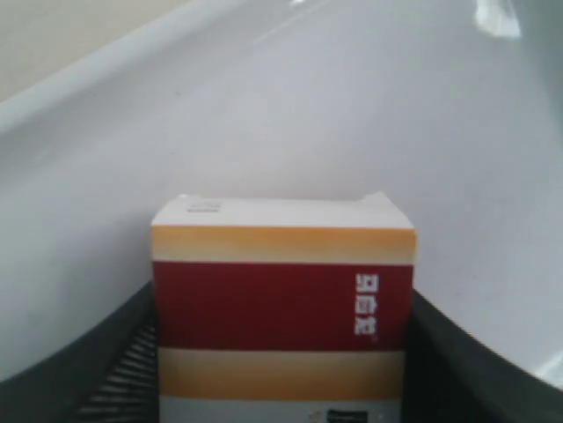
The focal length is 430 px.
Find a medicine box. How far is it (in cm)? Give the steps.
Location: (281, 304)
Edges: (157, 307), (409, 307)
Size in the image = 409 − 157 = 252 px
Real size ≈ 5.5 cm
Depth = focal length × real size / size in the image = 430 × 5.5 / 252 = 9.4 cm
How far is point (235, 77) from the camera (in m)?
0.128
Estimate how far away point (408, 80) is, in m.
0.136
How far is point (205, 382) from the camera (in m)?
0.096
